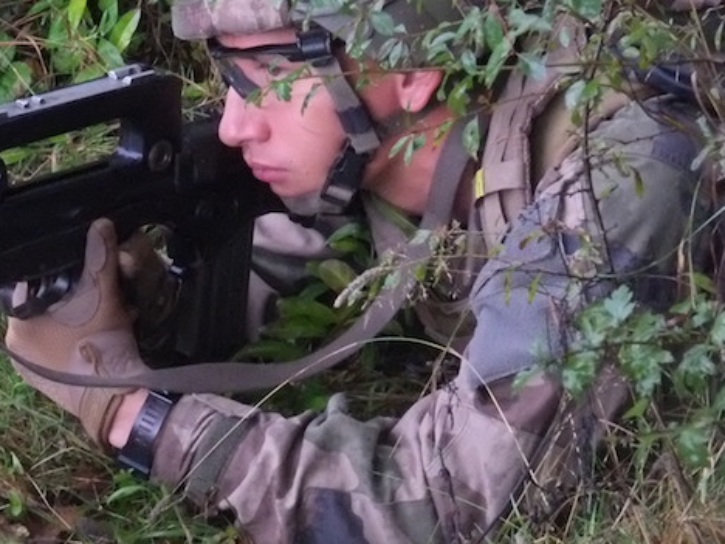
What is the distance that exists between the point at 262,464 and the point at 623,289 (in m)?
1.05

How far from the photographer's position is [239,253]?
11.4 ft

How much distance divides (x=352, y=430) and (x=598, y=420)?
21.2 inches

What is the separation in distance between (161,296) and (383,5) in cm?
126

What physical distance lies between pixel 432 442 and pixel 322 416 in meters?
0.40

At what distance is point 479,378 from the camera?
2795 mm

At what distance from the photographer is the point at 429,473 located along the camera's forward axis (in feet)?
9.54

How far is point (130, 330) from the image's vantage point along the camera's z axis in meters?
3.25

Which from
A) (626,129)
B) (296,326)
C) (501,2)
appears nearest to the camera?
(501,2)

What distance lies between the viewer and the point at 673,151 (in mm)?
2738

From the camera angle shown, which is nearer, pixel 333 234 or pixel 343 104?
pixel 343 104

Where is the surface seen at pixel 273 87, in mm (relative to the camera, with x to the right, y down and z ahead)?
(-131, -272, 2400)

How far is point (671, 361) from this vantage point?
2.20m

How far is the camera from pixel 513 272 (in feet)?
8.51

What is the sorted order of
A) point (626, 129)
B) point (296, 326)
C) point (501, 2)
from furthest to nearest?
1. point (296, 326)
2. point (626, 129)
3. point (501, 2)

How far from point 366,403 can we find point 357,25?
1.49 meters

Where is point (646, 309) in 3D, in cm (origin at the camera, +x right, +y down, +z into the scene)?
(40, 5, 234)

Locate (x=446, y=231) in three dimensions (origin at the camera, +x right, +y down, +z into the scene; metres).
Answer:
(0.13, -0.06, 2.55)

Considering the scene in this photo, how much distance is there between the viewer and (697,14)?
249cm

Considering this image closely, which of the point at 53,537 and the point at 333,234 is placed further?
the point at 333,234

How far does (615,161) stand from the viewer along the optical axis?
2.40 metres

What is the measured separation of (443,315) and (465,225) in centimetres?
25
